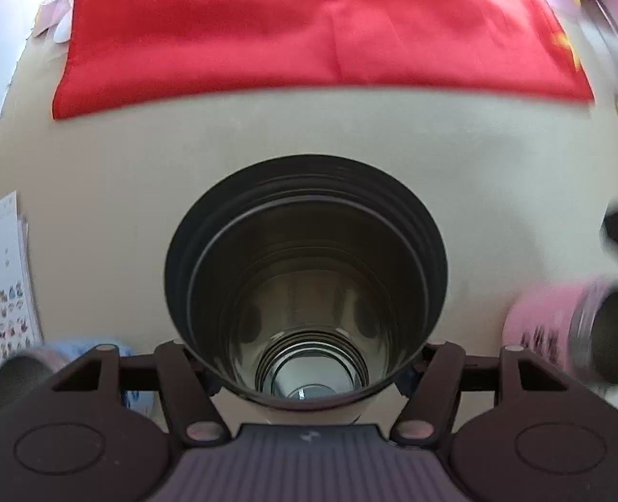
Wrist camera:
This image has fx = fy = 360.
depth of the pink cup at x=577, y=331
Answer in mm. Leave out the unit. 180
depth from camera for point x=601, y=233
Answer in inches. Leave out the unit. 11.8
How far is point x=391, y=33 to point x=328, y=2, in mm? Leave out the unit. 74
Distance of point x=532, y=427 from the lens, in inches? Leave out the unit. 2.1
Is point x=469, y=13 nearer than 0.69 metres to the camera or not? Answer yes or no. Yes.
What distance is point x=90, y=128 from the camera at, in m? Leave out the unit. 0.290
